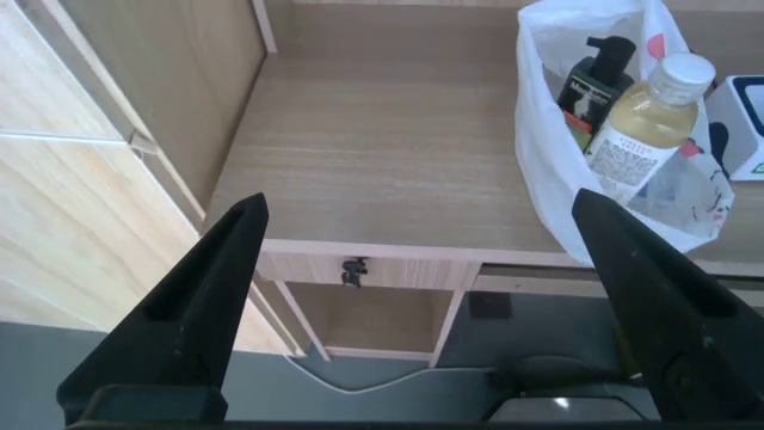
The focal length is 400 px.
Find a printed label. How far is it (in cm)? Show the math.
Pixel: (624, 160)
Endpoints: (593, 139), (650, 177)
Apparent size = √((650 − 593)² + (177 − 139)²) = 69 px
Actual size ≈ 5.9 cm
Depth = focal length × actual size / apparent size = 400 × 5.9 / 69 = 34.2 cm
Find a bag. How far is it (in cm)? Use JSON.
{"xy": [683, 202], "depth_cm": 41.1}
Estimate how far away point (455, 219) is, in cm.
43.7
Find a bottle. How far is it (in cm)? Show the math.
Pixel: (651, 120)
Endpoints: (623, 96), (678, 146)
Apparent size = √((678 − 623)² + (146 − 96)²) = 74 px
Actual size ≈ 6.1 cm
Depth = focal length × actual size / apparent size = 400 × 6.1 / 74 = 33.0 cm
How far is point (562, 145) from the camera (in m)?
0.362
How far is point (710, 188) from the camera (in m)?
0.394
